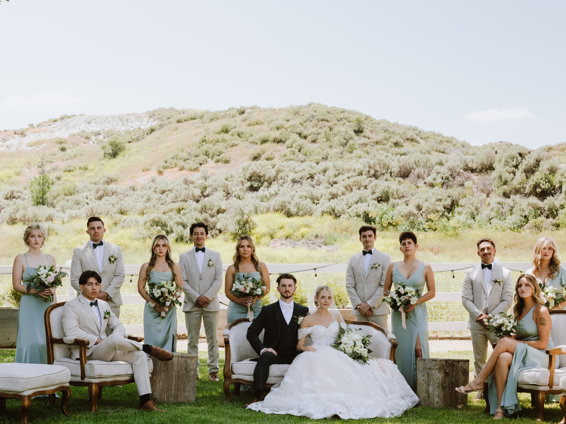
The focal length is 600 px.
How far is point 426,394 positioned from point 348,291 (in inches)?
66.1

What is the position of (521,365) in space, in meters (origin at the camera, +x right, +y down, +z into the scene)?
(2.19, 1.41, 5.41)

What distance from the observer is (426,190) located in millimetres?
30662

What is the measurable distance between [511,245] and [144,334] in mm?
18492

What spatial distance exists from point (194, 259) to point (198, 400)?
1824 mm

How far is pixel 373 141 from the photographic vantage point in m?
41.0

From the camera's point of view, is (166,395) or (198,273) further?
(198,273)

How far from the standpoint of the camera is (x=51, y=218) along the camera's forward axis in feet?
102

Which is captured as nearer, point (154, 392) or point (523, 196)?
point (154, 392)

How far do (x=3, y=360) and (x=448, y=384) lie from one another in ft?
19.7

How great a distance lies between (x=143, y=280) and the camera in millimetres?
7004

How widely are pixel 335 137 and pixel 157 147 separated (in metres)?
13.5

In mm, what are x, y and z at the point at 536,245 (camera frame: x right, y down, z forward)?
(2641, 345, 6150)

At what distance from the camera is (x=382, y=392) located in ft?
18.9

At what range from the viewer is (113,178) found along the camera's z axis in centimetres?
3870

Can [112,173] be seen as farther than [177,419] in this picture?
Yes

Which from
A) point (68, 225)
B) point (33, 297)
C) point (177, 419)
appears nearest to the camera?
point (177, 419)

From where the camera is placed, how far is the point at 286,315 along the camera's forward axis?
21.0ft

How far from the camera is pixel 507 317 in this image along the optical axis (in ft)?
18.6

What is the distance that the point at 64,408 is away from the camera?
537cm

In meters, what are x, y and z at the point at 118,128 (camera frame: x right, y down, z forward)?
(-14.63, -7.50, 53.94)

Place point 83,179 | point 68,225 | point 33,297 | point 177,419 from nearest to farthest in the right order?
point 177,419, point 33,297, point 68,225, point 83,179

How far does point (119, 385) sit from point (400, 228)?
21.7m
